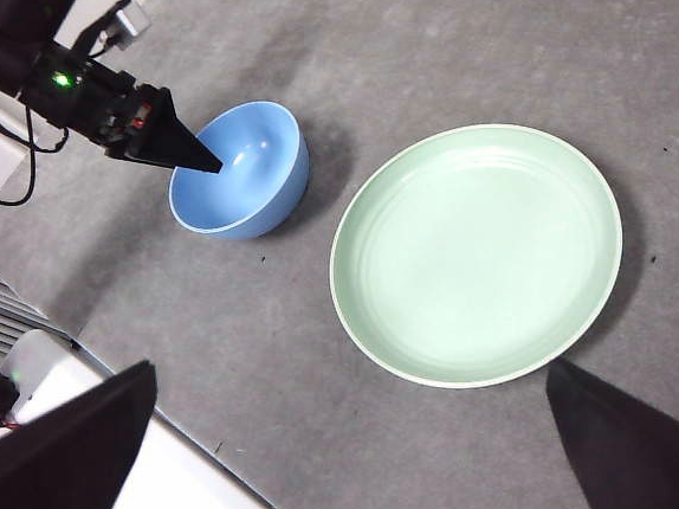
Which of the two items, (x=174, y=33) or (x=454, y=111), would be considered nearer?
(x=454, y=111)

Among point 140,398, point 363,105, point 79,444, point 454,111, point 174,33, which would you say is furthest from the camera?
point 174,33

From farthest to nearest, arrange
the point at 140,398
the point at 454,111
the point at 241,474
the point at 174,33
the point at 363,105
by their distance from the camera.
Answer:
the point at 174,33 → the point at 363,105 → the point at 454,111 → the point at 241,474 → the point at 140,398

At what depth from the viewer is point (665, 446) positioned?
0.268 ft

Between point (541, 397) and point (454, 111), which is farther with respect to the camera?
point (454, 111)

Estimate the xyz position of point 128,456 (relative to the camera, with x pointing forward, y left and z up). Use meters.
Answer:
(0.112, 0.043, -0.042)

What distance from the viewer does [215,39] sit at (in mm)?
671

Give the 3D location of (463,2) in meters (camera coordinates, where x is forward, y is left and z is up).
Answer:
(0.506, -0.118, 0.240)

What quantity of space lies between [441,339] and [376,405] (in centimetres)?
6.4

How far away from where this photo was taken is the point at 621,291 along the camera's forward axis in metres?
0.33

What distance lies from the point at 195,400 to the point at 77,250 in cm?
26.7

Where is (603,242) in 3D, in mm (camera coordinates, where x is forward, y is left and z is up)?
(332, -166, 8)

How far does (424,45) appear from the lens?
50.4cm

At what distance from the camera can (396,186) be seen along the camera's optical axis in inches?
16.66

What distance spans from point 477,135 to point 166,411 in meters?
0.33

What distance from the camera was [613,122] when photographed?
0.38 meters

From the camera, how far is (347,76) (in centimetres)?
53.3

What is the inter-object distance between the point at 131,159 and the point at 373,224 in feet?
0.67

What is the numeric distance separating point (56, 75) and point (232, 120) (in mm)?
158

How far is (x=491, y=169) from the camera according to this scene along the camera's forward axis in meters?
0.41

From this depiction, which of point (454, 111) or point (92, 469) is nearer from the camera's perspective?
point (92, 469)

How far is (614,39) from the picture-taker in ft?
1.36

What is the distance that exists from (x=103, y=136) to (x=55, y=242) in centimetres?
27.1
